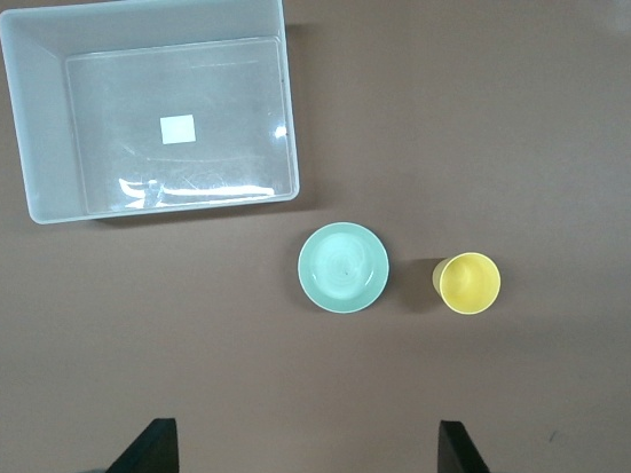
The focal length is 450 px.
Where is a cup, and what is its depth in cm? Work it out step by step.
Position in the image: (470, 283)
Edge pixels: (458, 254), (478, 313)
Size in the image = √((478 - 458)² + (313 - 254)²) = 62 px
Real size ≈ 8.5 cm
Depth = focal length · real size / size in the image = 450 · 8.5 / 62 = 61.7 cm
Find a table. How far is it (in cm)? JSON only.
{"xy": [309, 430], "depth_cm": 64.8}
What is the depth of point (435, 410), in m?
0.649
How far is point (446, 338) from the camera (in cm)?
64.0
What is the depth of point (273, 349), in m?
0.637
